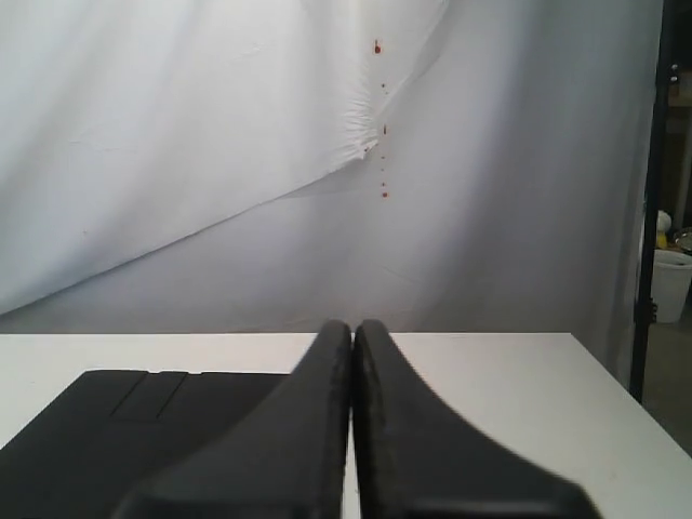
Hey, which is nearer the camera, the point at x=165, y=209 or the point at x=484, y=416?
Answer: That's the point at x=484, y=416.
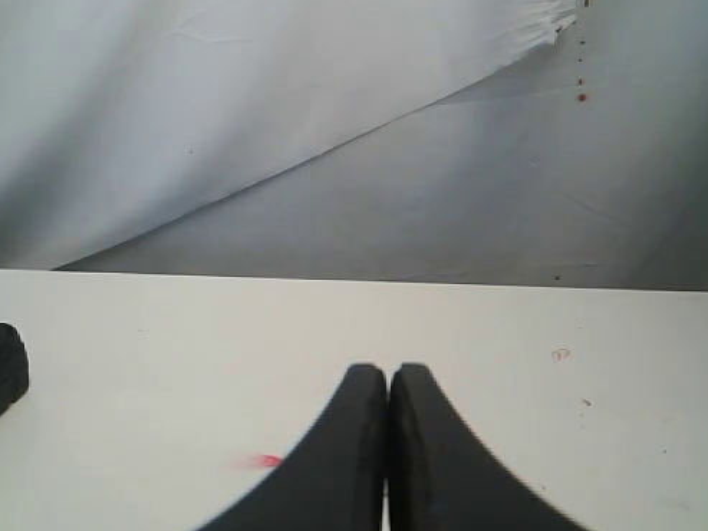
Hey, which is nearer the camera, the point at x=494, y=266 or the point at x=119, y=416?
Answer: That's the point at x=119, y=416.
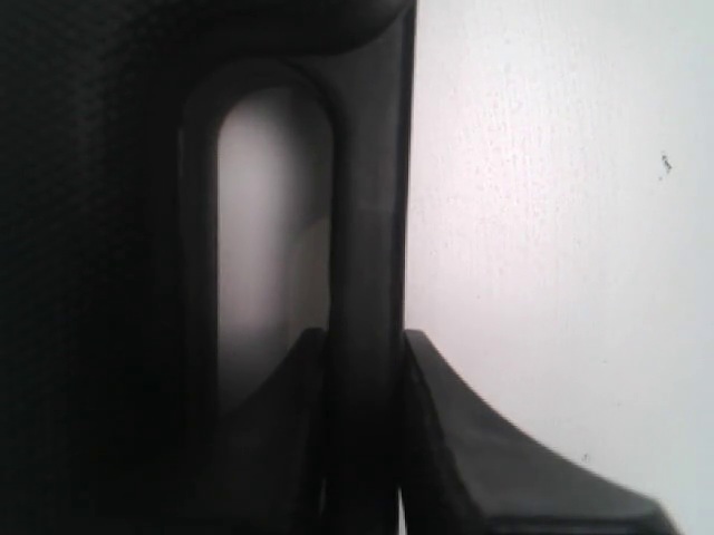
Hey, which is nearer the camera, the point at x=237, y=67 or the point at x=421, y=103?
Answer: That's the point at x=237, y=67.
